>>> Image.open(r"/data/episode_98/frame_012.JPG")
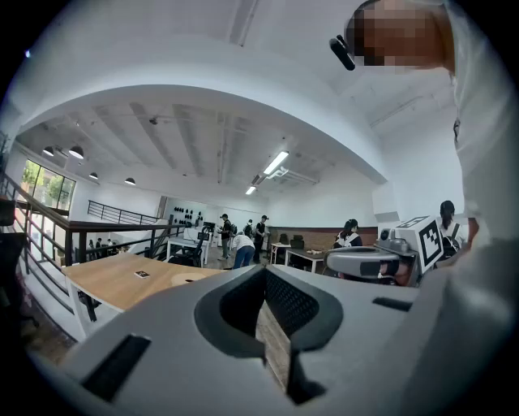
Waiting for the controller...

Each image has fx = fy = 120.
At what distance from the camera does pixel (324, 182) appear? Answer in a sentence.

The camera sees pixel (324, 182) at a depth of 325 cm.

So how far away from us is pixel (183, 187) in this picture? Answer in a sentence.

Seen from the camera, pixel (183, 187) lies at a depth of 565 cm.

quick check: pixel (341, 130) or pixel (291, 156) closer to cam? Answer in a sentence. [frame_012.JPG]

Between pixel (341, 130) and pixel (291, 156), the lens is nearest to pixel (341, 130).

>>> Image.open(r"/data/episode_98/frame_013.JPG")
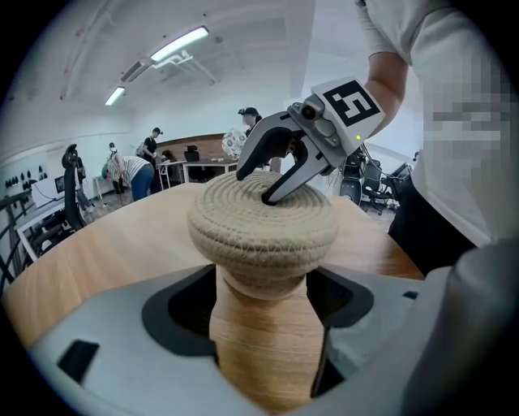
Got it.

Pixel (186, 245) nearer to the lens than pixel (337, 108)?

Nope

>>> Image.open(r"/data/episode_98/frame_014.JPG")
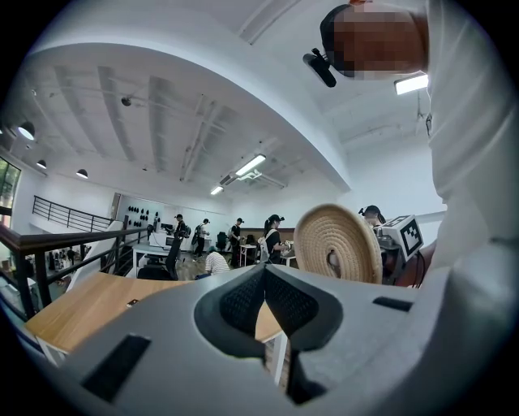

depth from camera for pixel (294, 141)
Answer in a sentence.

Looking through the camera, pixel (294, 141) is about 116 cm away.

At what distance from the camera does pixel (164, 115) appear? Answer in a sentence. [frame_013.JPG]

The distance from the camera to pixel (164, 115) is 266 cm.

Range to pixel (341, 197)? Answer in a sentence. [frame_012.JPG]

The range from the camera to pixel (341, 197) is 270 cm.

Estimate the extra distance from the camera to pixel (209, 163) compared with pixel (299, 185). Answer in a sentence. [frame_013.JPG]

Along the optical axis, pixel (209, 163) is offset behind pixel (299, 185) by 216 cm.

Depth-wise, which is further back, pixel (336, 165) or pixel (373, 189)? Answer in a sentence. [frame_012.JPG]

Of pixel (336, 165) and pixel (373, 189), the camera is farther from pixel (336, 165).

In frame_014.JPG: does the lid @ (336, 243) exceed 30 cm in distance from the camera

Nope

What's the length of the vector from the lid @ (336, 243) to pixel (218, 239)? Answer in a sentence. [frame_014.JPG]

distance from the lid @ (336, 243) to pixel (218, 239) is roughly 598 cm

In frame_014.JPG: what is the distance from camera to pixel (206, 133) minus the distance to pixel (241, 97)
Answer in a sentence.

The distance from the camera to pixel (206, 133) exceeds that to pixel (241, 97) by 186 cm.

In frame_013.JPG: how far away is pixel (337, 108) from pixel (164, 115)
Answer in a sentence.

The 3D distance between pixel (164, 115) and pixel (337, 108) comes to 480 cm.

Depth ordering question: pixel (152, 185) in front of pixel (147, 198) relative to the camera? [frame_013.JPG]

Nope

